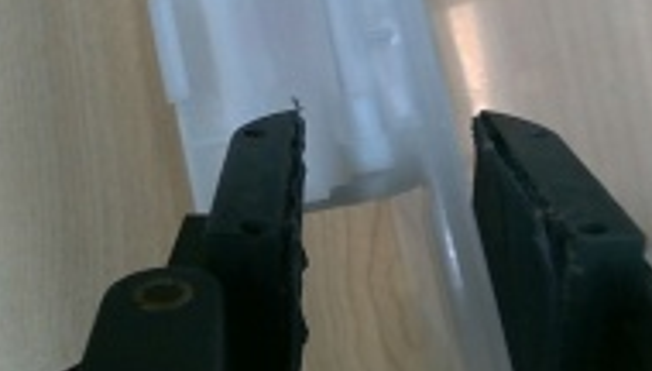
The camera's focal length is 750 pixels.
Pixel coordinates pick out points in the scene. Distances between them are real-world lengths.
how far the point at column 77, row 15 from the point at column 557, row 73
Around 11.9 centimeters
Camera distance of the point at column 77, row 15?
Around 18.2 centimeters
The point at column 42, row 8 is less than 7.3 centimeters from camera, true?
No
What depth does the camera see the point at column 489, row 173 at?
Around 9.2 centimeters
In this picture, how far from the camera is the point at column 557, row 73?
Around 18.2 centimeters
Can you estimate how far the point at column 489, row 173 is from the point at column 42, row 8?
Around 13.4 centimeters
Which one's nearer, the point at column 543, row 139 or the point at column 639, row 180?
The point at column 543, row 139
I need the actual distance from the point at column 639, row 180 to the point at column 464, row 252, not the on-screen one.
Around 10.7 centimeters
